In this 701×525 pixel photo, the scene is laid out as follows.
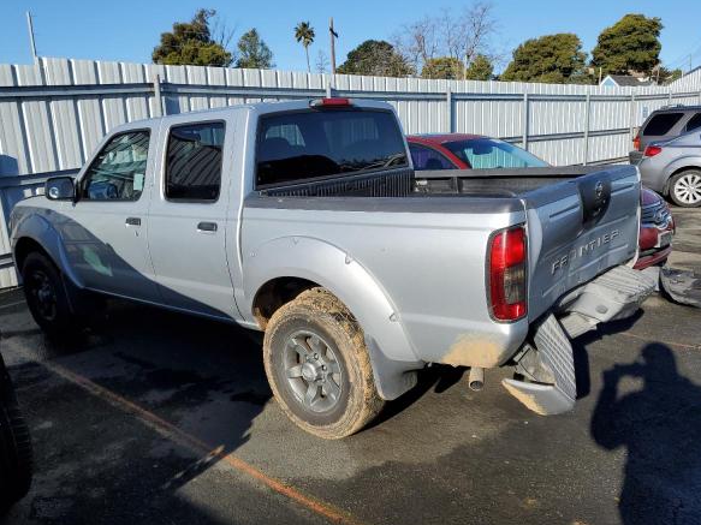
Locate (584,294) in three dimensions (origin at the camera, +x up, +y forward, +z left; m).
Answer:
(-0.19, 3.63, -1.40)

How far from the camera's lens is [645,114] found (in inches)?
846

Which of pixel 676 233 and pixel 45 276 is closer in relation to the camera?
pixel 45 276

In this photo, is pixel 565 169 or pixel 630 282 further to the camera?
pixel 565 169

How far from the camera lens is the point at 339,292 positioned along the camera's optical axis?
325cm

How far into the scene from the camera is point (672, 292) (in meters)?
5.78

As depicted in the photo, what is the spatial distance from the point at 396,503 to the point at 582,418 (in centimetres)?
145

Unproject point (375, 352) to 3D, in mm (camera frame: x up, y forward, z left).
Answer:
(-477, 3195, -133)

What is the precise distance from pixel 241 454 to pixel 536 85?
1544 cm

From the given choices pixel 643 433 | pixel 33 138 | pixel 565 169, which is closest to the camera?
pixel 643 433

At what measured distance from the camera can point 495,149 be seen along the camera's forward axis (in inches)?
298

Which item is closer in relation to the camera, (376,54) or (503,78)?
(376,54)

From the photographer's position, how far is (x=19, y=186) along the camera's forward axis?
7723 mm

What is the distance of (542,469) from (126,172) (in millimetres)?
3654

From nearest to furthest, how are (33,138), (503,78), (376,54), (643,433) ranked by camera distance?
(643,433)
(33,138)
(376,54)
(503,78)

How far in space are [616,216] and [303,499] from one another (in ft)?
8.28

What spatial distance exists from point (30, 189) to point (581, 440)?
7.27 metres

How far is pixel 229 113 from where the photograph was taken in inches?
154

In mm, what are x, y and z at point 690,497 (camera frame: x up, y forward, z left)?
(-1125, 2894, -1624)

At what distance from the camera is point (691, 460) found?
321 cm

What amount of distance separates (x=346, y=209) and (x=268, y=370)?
1.18 m

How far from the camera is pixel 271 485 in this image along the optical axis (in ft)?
10.3

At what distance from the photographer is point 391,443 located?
3.52 m
